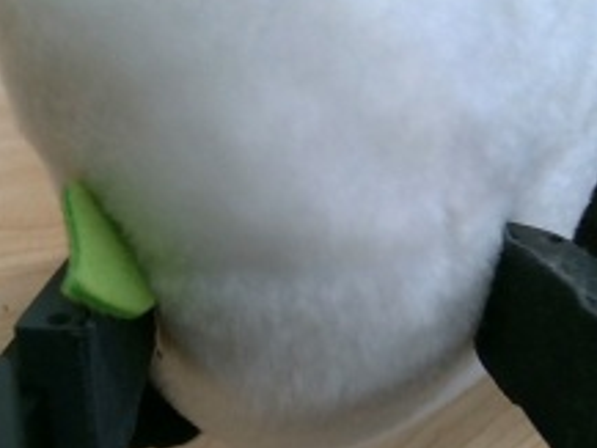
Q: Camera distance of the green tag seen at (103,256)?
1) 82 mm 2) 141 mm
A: 1
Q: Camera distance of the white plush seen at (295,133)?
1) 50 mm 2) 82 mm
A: 2
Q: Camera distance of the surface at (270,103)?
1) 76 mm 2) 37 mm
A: 1
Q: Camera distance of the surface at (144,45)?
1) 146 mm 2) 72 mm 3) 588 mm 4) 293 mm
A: 2
